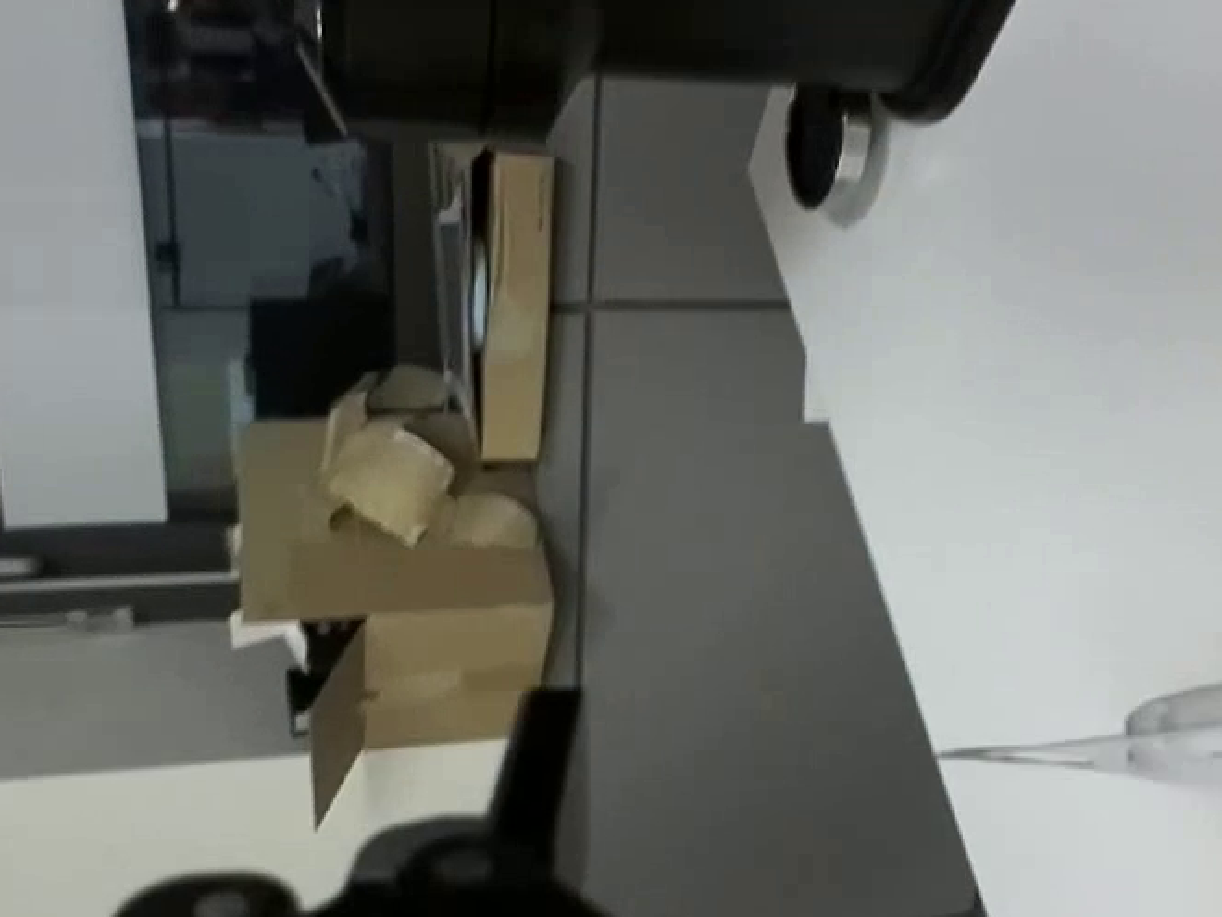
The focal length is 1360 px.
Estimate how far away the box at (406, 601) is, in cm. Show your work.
True span ~ 40.8 cm
Endpoints: (336, 408), (456, 739)
Apparent span = sqrt((456 - 336)**2 + (739 - 408)**2) = 352 px
Distance = focal length * true span / apparent span = 1360 * 40.8 / 352 = 157.6 cm
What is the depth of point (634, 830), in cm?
183.1
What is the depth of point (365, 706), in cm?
152.5
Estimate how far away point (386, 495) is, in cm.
145.8
